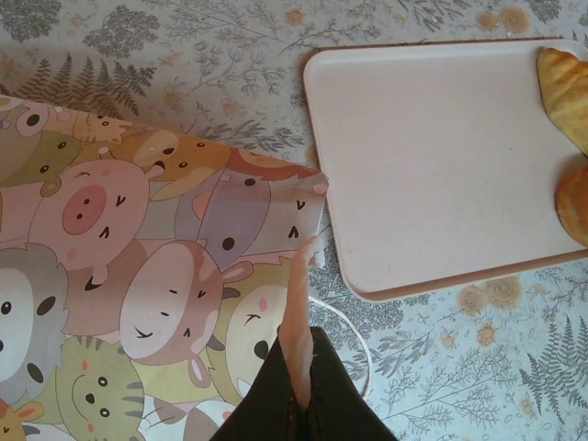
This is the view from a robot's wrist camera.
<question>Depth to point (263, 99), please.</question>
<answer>around 37.4 centimeters</answer>
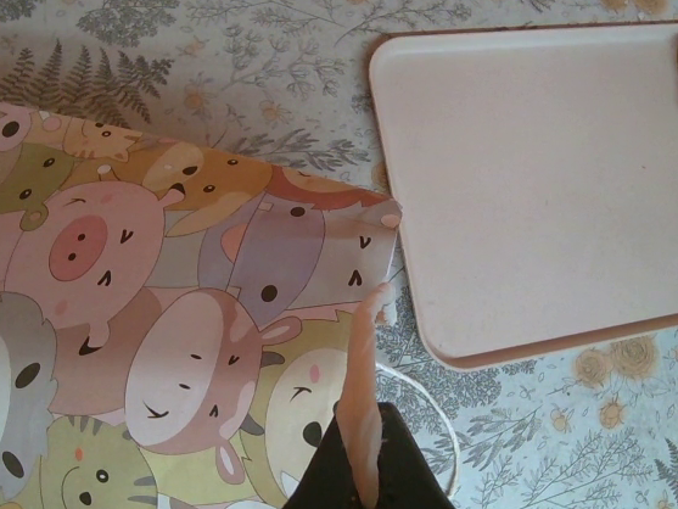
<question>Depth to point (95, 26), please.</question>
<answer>around 36.4 centimeters</answer>
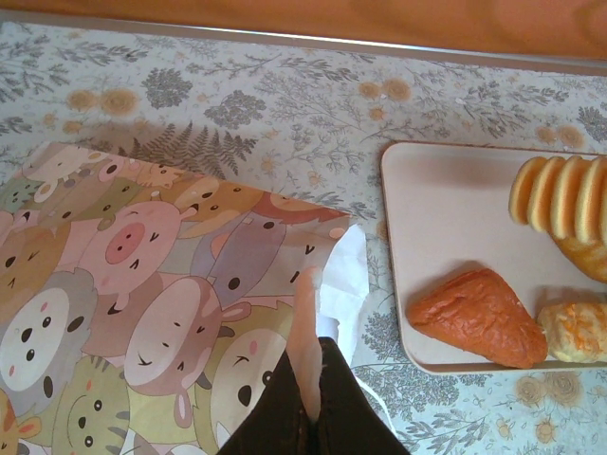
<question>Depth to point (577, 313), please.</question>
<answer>around 37.3 centimeters</answer>
